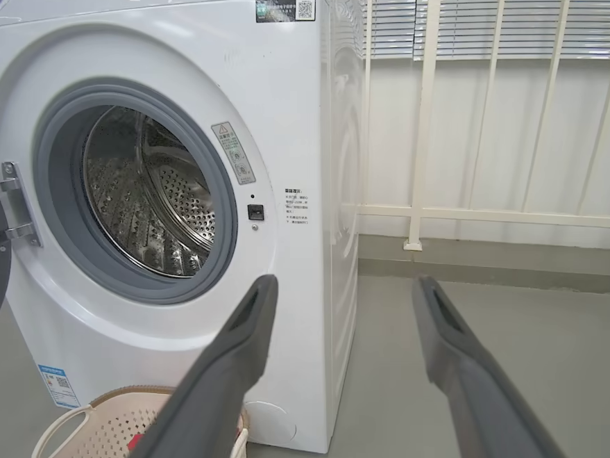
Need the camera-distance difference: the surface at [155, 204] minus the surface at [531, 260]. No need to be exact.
-33 cm.
